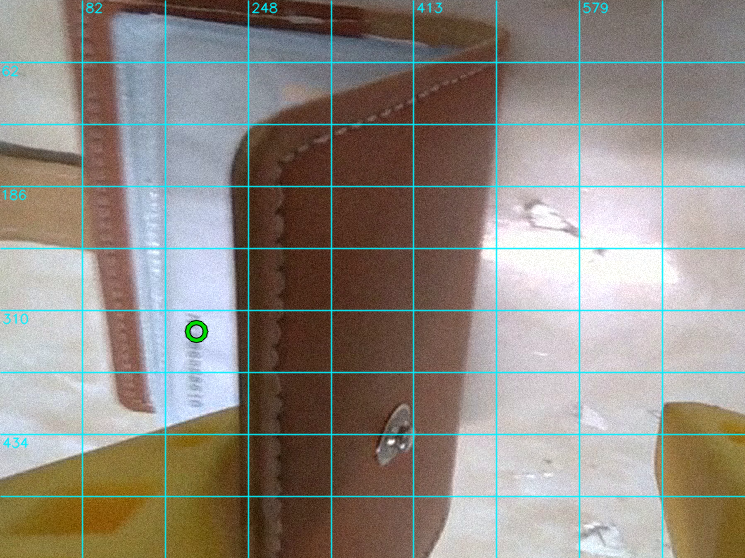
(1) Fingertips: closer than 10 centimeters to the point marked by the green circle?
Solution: Yes.
